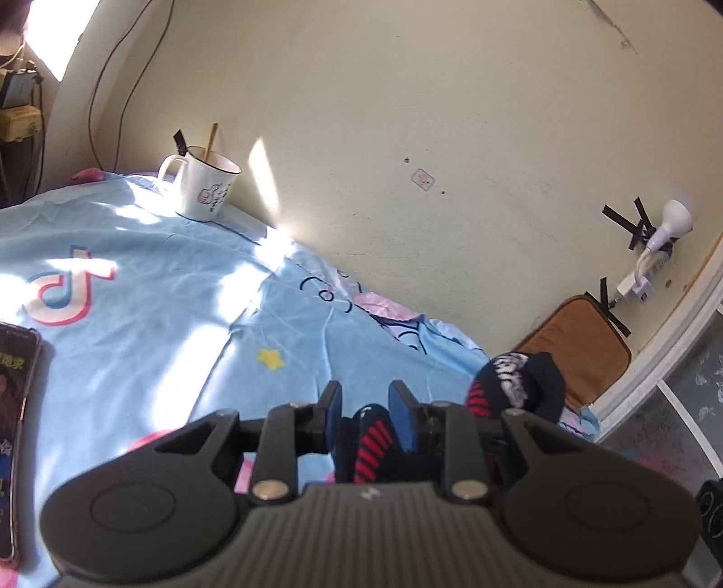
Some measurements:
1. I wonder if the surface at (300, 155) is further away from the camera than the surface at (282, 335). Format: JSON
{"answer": true}
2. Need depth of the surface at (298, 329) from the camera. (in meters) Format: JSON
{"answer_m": 0.367}
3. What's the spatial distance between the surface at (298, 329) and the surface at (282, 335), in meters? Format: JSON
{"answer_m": 0.030}
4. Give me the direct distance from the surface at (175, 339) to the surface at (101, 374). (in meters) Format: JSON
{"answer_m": 0.078}
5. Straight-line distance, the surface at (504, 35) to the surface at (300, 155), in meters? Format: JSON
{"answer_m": 0.388}
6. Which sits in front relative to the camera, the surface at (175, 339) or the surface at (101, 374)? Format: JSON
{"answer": "surface at (101, 374)"}
